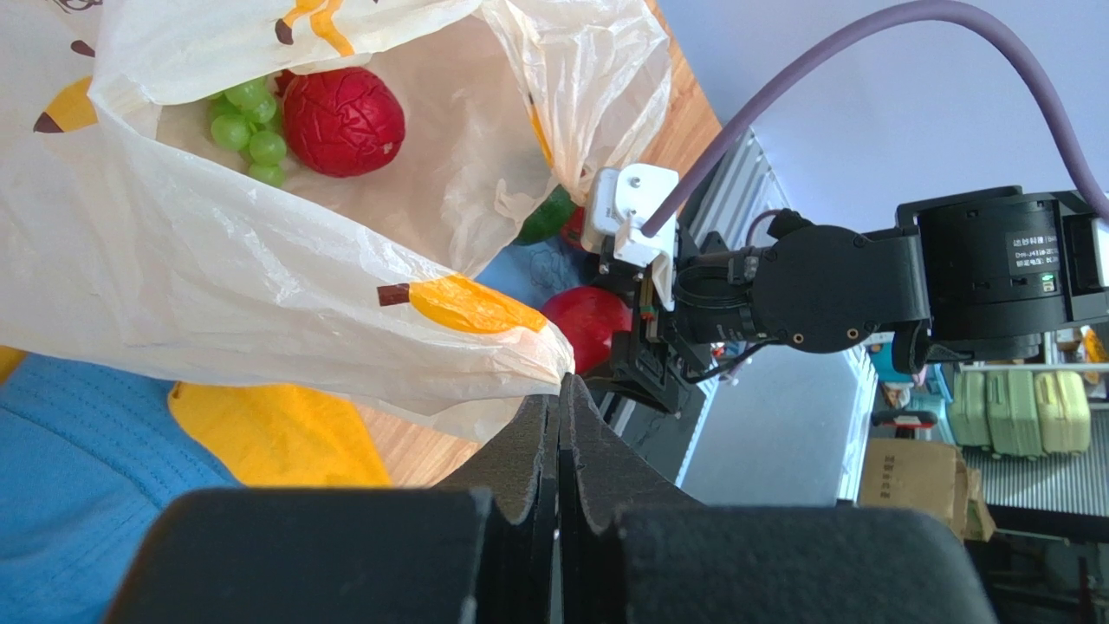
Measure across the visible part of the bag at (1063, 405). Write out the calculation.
Physical size ≈ 45.2 cm
Edge pixels: (1058, 371), (1070, 452)
Size in pixels = √((1070 - 1058)² + (452 - 371)²) = 82 px
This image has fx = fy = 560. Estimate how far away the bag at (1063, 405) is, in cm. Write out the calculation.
Depth = focal length · physical size / size in pixels = 560 · 45.2 / 82 = 308.7 cm
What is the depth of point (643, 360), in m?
0.326
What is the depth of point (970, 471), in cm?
293.5
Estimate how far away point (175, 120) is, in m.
0.301
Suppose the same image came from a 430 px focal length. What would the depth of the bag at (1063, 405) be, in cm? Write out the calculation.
Depth = focal length · physical size / size in pixels = 430 · 45.2 / 82 = 237.0 cm
